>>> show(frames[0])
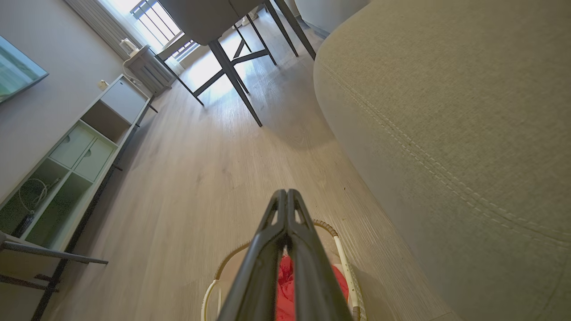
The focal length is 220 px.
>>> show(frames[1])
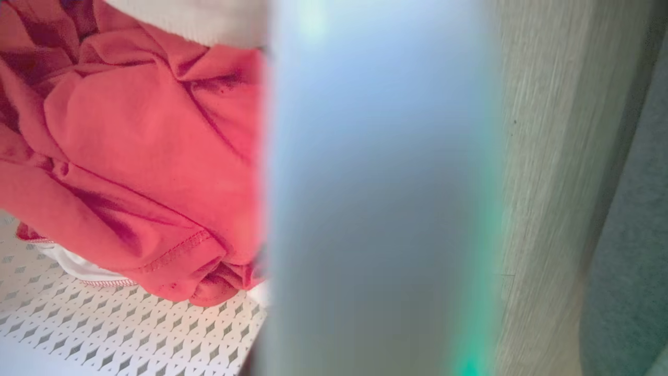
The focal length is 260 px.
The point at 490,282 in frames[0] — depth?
173 mm
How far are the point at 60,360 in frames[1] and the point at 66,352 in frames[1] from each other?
6 mm
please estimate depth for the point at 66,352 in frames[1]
169 mm
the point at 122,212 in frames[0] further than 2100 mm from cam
no
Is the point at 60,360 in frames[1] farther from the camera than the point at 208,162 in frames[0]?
no
